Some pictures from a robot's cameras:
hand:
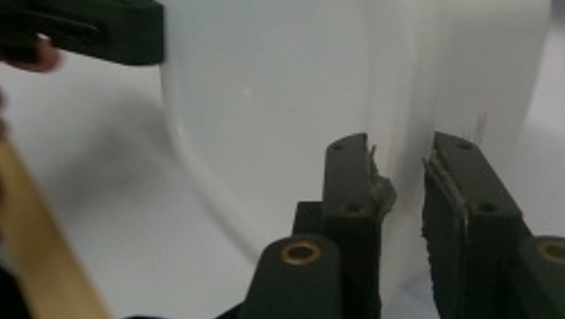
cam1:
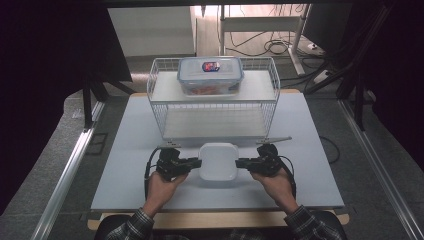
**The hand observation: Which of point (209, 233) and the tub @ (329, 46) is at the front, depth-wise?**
tub @ (329, 46)

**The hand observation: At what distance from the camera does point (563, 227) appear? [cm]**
15.1

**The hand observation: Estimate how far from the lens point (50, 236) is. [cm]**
32.9

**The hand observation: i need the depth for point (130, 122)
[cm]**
31.5

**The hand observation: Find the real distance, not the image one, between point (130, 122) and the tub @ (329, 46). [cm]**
21.9

